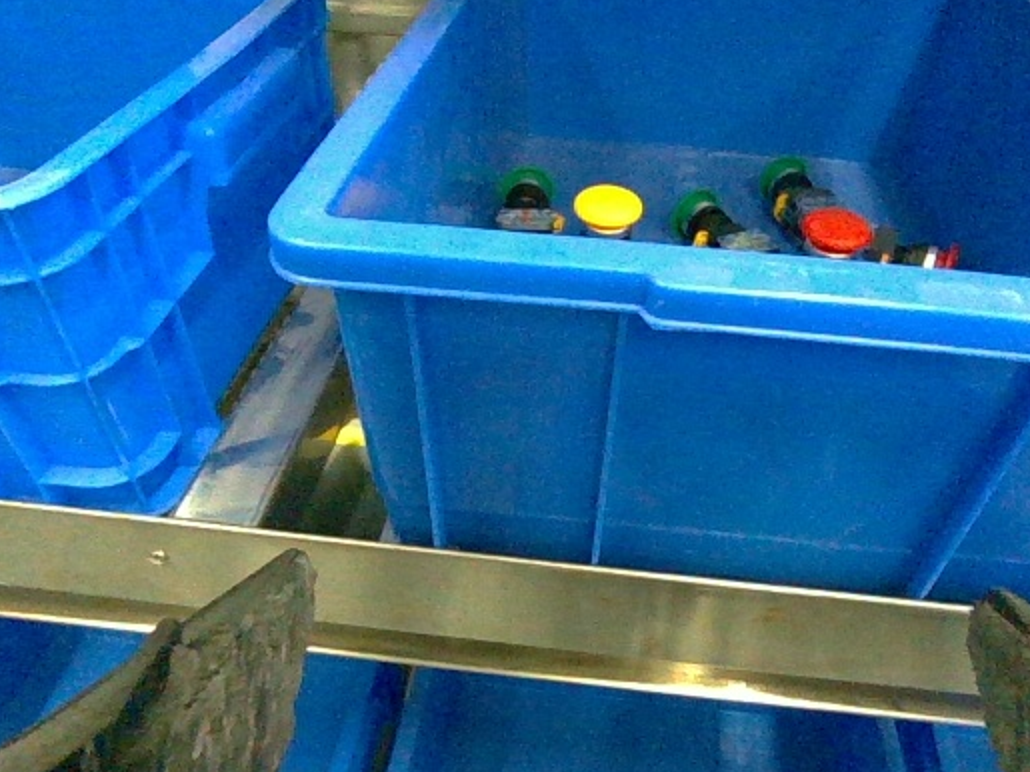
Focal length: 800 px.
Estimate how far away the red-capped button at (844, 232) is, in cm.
52.2
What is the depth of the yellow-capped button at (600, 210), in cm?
54.1
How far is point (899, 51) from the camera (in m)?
0.611
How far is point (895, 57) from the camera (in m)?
0.613
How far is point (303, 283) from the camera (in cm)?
23.6
